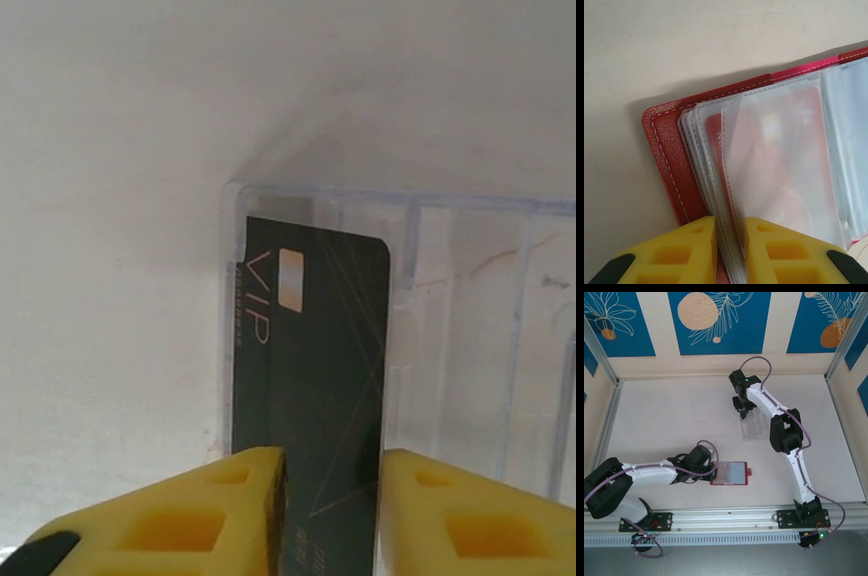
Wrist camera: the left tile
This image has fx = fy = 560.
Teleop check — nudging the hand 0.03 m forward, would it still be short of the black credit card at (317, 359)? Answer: No.
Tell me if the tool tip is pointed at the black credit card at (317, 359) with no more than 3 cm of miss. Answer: Yes.
